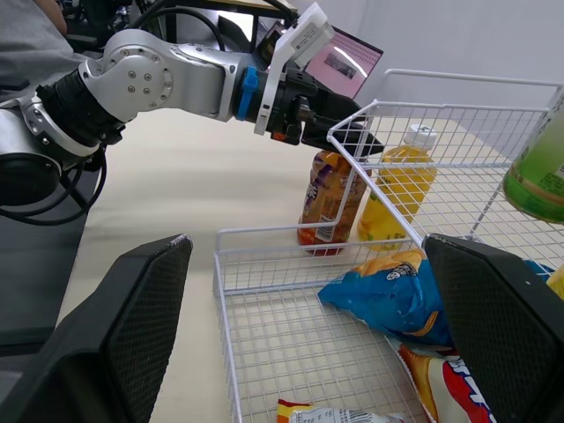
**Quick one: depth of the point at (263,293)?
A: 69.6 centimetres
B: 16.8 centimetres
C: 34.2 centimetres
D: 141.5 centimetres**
C

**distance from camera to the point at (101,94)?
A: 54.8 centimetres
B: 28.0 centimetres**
B

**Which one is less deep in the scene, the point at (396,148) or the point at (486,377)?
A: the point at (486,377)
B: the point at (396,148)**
A

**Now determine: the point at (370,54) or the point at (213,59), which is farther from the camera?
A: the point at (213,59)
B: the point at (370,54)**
B

